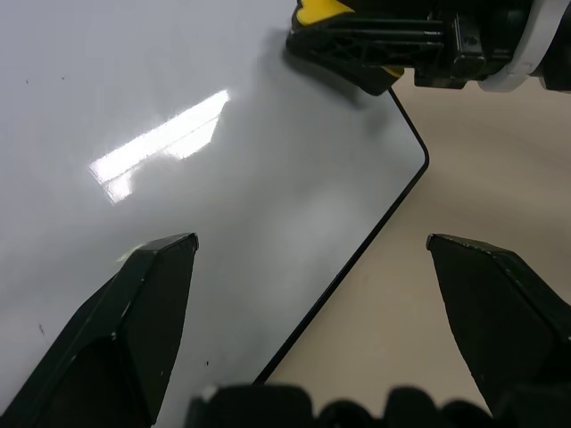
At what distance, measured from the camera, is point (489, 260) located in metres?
0.08

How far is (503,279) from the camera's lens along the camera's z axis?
0.07 m

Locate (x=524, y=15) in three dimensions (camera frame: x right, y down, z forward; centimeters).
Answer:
(9.8, -8.2, 14.2)

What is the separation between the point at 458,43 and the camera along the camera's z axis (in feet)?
0.49

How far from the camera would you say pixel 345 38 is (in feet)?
0.52

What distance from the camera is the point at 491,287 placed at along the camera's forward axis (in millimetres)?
76

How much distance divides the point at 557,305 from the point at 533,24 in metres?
0.13

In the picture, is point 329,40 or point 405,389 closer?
point 405,389

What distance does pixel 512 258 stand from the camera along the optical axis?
2.96 inches

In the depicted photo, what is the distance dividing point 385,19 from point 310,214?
9.8 cm

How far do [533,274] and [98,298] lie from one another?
0.282 feet

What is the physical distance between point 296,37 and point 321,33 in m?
0.01

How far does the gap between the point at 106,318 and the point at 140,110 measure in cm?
10.7

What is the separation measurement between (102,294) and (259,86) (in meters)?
0.14

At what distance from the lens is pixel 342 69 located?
0.589ft

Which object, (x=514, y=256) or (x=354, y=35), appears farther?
(x=354, y=35)

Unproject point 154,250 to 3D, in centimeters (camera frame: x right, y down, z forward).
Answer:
(-2.9, 0.8, 7.7)

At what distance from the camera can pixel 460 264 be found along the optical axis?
0.290 feet

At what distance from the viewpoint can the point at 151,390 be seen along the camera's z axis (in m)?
0.07

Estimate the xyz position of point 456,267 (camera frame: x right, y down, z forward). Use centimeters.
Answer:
(4.4, 1.4, 9.1)
